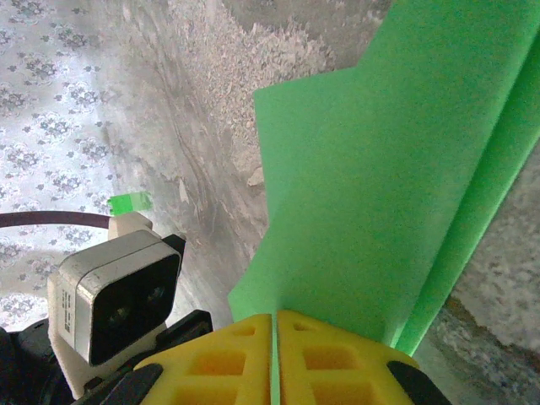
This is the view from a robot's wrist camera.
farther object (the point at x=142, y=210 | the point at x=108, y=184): The point at x=108, y=184.
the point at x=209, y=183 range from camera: 17.9 cm.
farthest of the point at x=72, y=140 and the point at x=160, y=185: The point at x=72, y=140.
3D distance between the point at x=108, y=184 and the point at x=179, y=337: 62.0 cm.
